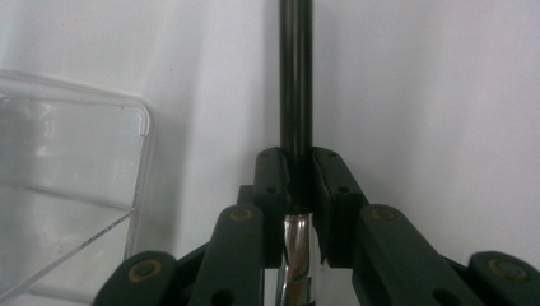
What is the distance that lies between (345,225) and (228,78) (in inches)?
2.62

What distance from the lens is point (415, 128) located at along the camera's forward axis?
108 mm

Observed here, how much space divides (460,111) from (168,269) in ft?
0.380

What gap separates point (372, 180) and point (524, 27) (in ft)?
0.265

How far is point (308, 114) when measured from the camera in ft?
0.276

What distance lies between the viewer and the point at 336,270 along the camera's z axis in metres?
0.106

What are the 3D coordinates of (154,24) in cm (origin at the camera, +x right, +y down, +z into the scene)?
(-4.2, -4.7, 10.0)

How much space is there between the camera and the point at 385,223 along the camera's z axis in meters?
0.064

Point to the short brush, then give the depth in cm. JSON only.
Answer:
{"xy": [296, 82], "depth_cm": 8.1}

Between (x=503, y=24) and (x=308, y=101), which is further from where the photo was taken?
(x=503, y=24)

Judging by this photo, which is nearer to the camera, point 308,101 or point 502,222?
point 308,101

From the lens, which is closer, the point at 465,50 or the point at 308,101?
the point at 308,101

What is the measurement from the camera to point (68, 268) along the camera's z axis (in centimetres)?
10.9

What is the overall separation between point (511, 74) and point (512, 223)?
6.1 cm

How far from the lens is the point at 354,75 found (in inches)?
4.12

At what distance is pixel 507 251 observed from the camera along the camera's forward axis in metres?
0.115

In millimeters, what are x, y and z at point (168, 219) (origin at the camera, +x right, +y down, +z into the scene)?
(-40, 27, 109)

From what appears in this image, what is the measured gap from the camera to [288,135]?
85 mm
